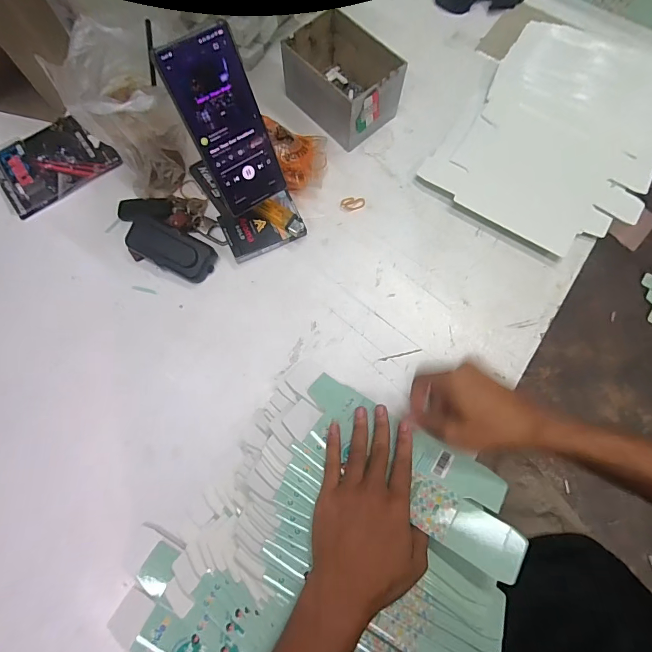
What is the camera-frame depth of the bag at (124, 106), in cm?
42.2
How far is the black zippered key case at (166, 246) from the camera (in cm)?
47.4
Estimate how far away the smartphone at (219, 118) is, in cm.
39.4
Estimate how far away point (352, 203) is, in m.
0.506
